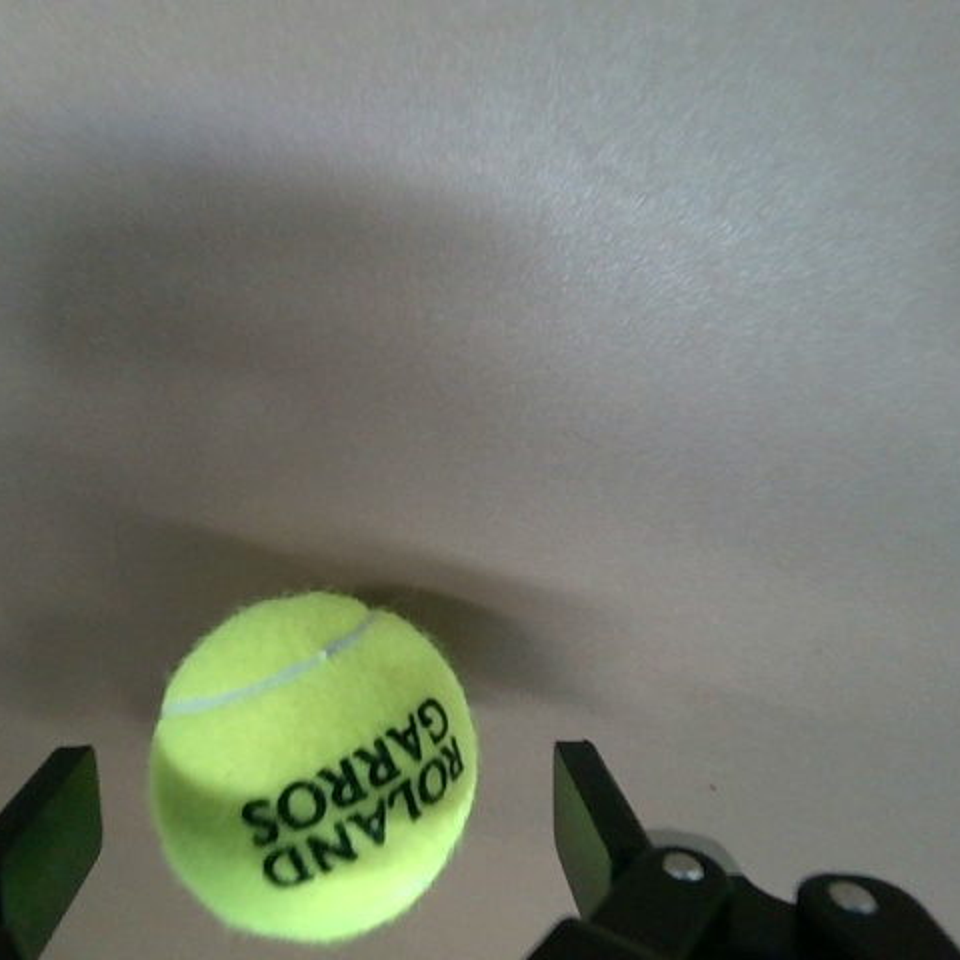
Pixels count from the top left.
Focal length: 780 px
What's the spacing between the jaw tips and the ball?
My estimate: 32 millimetres.

